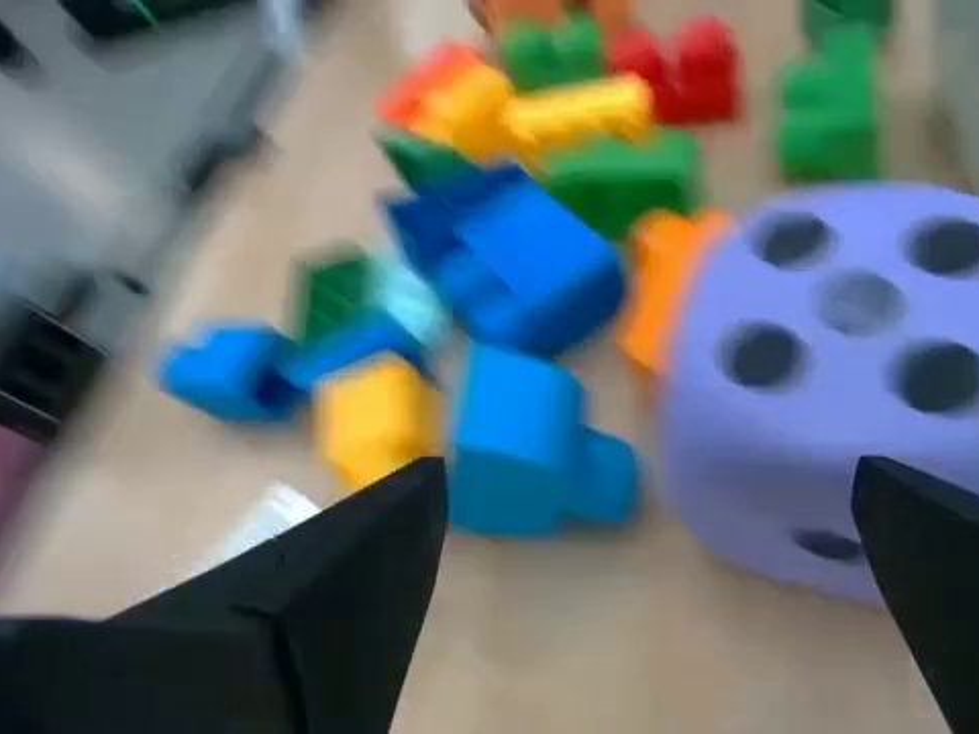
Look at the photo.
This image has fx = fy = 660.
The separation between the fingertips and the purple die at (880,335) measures 5.6 centimetres.
